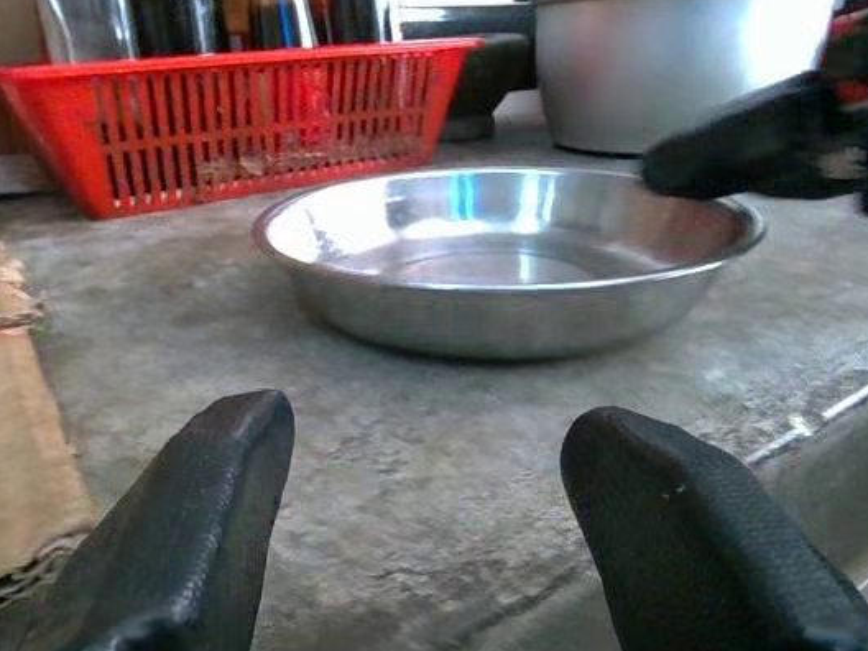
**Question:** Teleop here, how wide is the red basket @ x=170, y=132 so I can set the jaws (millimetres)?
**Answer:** around 83 millimetres

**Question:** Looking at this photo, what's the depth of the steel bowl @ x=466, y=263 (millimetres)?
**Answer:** around 272 millimetres

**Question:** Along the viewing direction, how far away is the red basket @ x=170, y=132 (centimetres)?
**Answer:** around 37.9 centimetres

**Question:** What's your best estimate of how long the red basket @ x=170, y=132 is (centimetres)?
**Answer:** around 26.3 centimetres

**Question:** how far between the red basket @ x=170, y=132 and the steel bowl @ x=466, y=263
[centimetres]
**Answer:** around 20.7 centimetres

